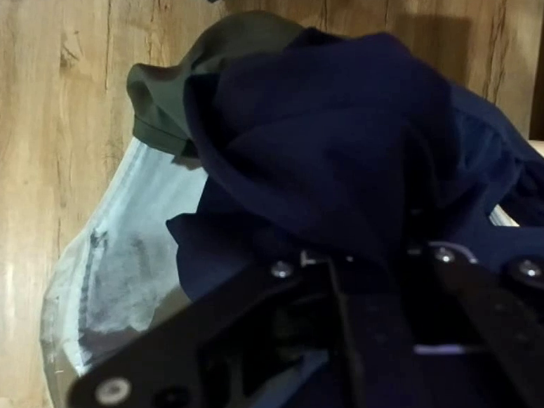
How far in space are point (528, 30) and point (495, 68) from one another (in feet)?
0.330

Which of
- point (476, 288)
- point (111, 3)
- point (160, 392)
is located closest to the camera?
point (160, 392)

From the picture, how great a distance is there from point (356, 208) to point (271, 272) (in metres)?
0.029

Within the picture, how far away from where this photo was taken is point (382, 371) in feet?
0.267

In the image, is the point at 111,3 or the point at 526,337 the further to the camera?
the point at 111,3

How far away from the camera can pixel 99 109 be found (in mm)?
897

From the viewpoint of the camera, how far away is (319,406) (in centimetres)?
8.5

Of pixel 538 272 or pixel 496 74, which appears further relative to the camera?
pixel 496 74

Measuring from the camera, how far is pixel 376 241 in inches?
5.17

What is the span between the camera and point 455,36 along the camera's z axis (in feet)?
3.418

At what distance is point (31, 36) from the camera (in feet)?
2.885

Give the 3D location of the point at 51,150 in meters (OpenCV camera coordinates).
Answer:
(-0.383, -0.093, 0.901)

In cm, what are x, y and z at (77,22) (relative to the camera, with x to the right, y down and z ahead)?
(-33.3, -31.2, 88.0)

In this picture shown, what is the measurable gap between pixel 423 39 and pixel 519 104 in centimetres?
24.3

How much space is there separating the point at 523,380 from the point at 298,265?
6.0 centimetres

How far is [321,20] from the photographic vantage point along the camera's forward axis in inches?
40.81

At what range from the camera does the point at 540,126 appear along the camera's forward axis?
103.0 cm

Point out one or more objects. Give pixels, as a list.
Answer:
- dark green cloth (172, 109)
